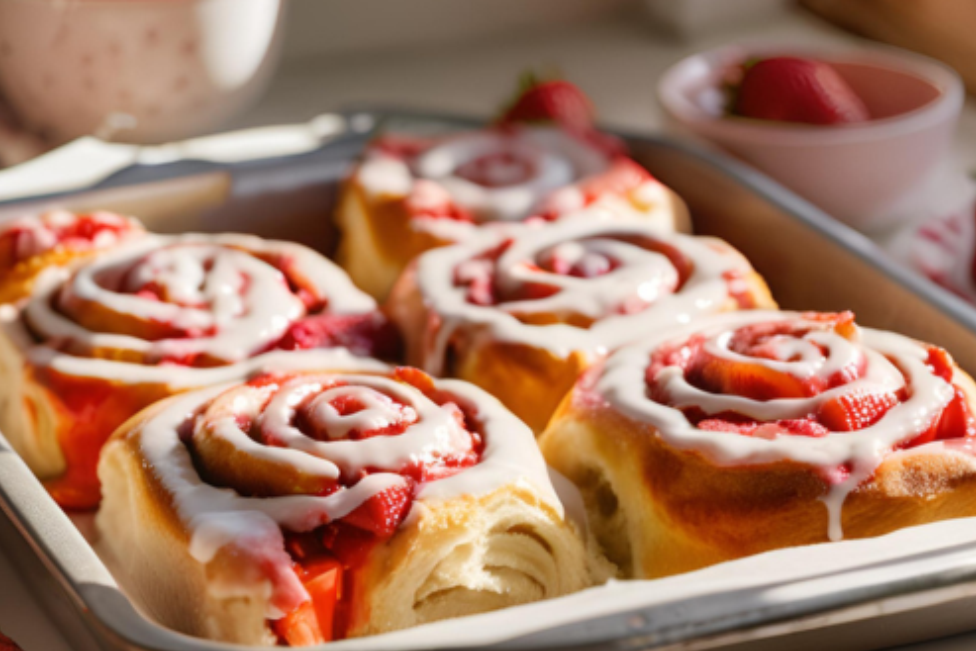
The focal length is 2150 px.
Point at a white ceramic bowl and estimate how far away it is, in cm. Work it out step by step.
Location: (842, 149)
Edge pixels: (660, 97), (949, 141)
Size in the image = sqrt((949 - 660)**2 + (141 - 97)**2) = 292 px
Real size ~ 8.7 cm
Distance from the camera = focal length * real size / size in the image = 2150 * 8.7 / 292 = 64.1 cm
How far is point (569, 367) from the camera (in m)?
0.528
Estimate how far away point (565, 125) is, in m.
0.651
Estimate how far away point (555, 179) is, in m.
0.624
